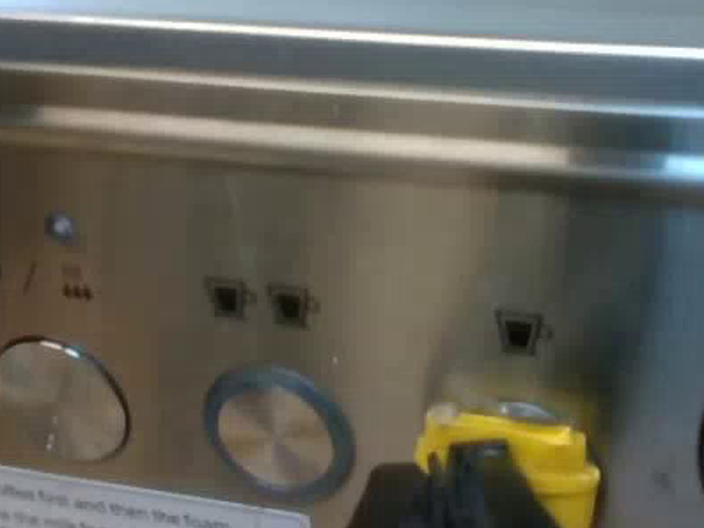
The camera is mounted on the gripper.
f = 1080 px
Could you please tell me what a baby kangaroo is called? A joey
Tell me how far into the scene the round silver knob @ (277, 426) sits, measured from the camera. approximately 5.4 inches
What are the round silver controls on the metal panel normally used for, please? They are normally used to operate the machine they are on.
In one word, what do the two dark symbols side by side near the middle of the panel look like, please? Cups
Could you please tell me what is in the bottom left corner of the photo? It is a white label with printed text on it.
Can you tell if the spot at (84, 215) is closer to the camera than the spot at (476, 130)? no
